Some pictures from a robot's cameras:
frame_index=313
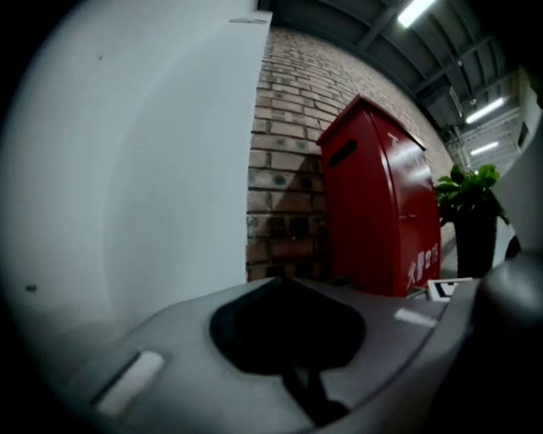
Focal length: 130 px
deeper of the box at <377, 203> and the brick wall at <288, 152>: the brick wall
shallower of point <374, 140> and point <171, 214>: point <374, 140>
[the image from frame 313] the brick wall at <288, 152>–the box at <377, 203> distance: 27.4 cm
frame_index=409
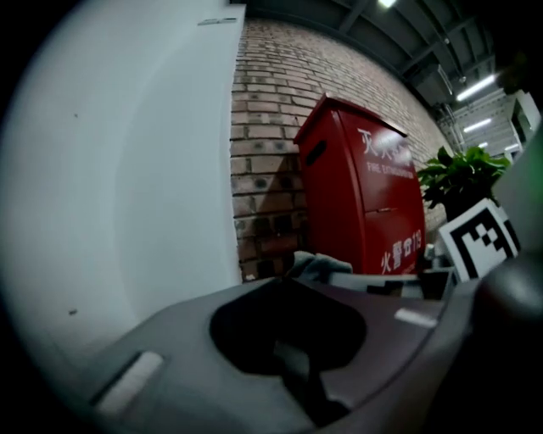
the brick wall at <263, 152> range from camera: 37.1 cm
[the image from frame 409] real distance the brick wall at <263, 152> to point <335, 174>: 23.4 cm
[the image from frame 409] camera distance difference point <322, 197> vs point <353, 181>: 9.8 cm
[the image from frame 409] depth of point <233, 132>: 35.6 cm
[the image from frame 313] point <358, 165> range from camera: 22.4 cm
